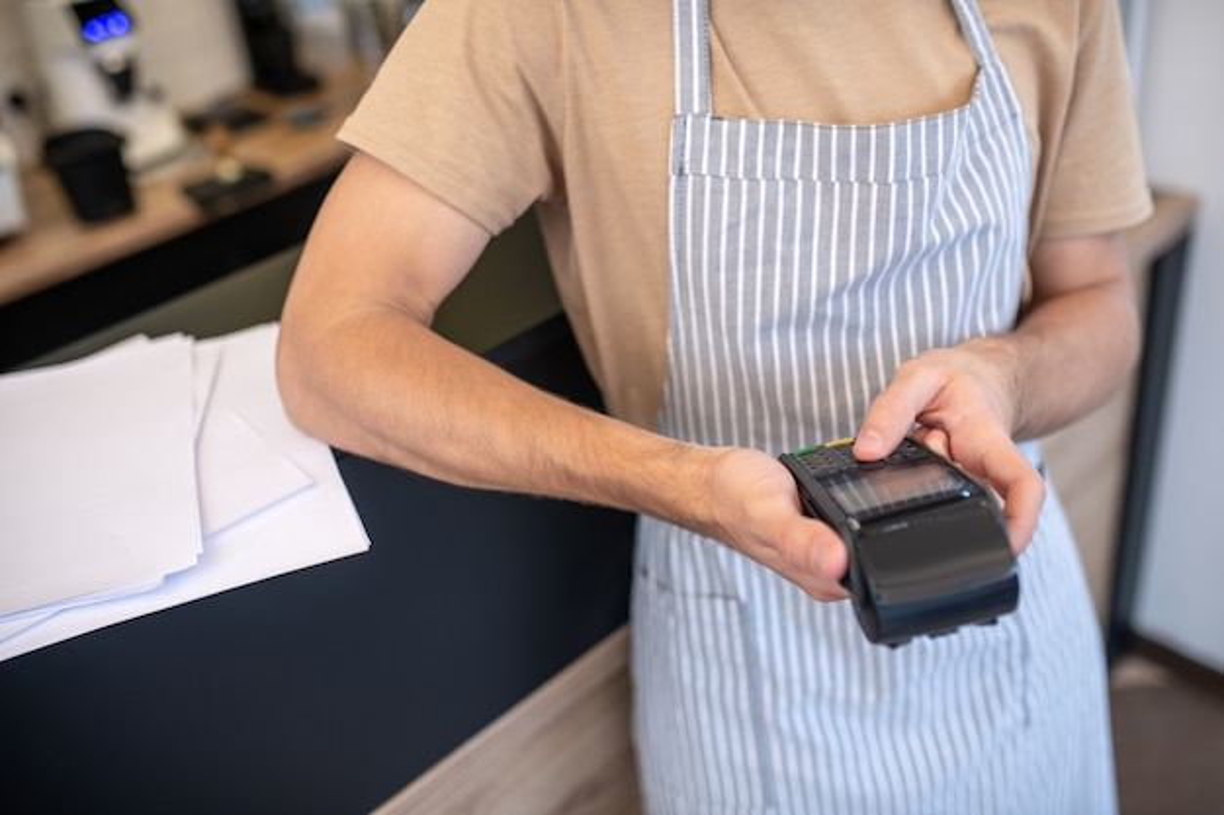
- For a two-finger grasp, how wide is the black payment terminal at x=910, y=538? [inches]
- 4 in.
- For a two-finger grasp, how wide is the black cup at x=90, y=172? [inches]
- 3 in.
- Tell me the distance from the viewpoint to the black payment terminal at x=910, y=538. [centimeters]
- 99 cm.
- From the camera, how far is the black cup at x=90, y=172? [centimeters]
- 197 cm.
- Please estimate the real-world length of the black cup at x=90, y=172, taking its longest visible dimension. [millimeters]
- 105 mm.
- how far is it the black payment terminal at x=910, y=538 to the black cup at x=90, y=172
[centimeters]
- 127 cm.
